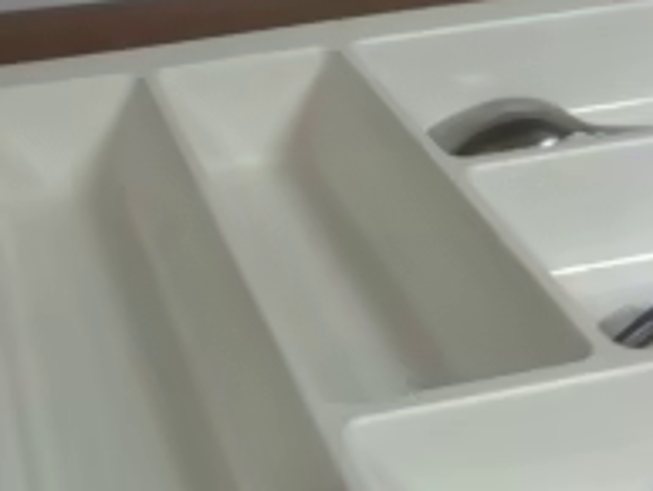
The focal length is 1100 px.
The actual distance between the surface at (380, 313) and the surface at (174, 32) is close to 0.240 m.
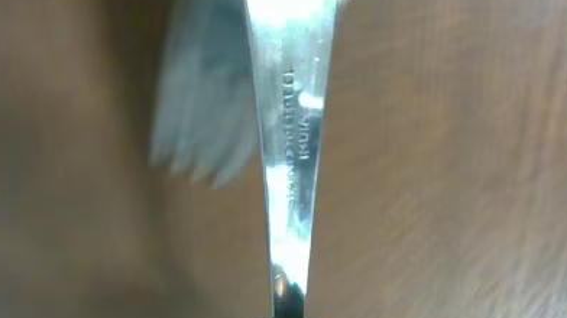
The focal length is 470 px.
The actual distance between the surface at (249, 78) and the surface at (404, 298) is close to 0.076 m.
